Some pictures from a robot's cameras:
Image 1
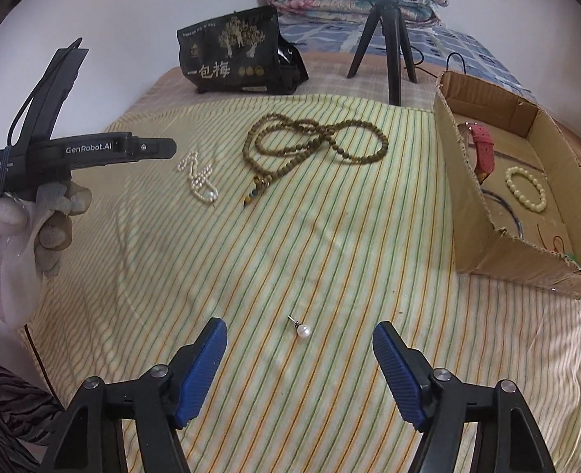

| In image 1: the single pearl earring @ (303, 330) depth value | 153 millimeters. |
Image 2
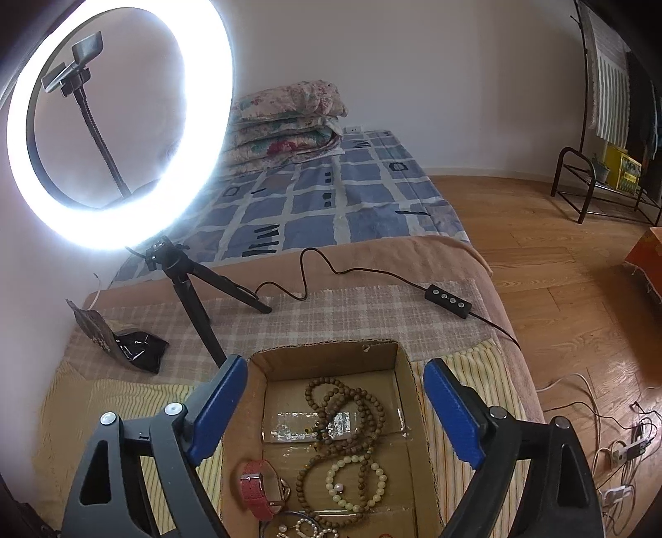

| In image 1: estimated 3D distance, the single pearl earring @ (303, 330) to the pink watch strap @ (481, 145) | 200 millimeters. |
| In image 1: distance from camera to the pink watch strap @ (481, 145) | 151 millimeters. |
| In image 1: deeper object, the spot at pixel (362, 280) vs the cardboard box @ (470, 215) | The spot at pixel (362, 280). |
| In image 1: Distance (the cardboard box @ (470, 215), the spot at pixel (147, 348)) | 254 millimeters. |
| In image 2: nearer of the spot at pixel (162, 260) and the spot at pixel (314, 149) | The spot at pixel (162, 260). |
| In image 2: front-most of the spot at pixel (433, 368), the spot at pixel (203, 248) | The spot at pixel (433, 368). |
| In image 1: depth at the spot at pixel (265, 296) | 174 millimeters. |
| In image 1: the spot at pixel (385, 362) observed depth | 86 millimeters. |
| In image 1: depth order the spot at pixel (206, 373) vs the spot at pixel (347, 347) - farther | The spot at pixel (347, 347). |
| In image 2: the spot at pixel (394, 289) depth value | 369 millimeters. |
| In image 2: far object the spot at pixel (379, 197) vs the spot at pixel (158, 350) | The spot at pixel (379, 197). |
